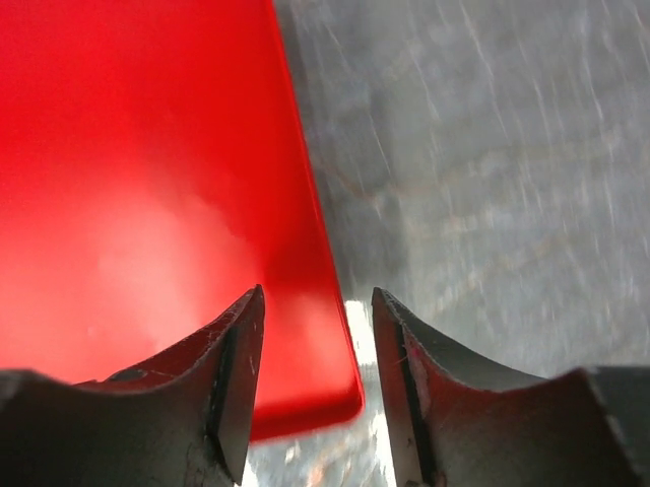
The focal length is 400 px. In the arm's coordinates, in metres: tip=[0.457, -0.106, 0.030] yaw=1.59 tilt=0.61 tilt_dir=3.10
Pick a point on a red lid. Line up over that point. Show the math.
Red lid: at (158, 193)
Where the gripper would land: (316, 285)
Offset right in the picture ≈ -0.059 m
Offset up in the picture ≈ 0.039 m
Picture right, in the arm's axes = (cos(yaw), sin(yaw)) = (cos(1.59), sin(1.59)) = (-0.019, 1.000)
Picture up, in the arm's axes = (-sin(yaw), cos(yaw)) = (-1.000, -0.019)
Move = offset right × picture right + offset up × picture up = -0.059 × (-0.019, 1.000) + 0.039 × (-1.000, -0.019) = (-0.038, -0.060) m
Goal = tip + move = (0.457, -0.106) + (-0.038, -0.060) = (0.419, -0.166) m
Distance to move = √((-0.038)² + (-0.060)²) = 0.071 m
Lined up before the move (within 0.02 m)? 0.071 ≥ 0.02, so no
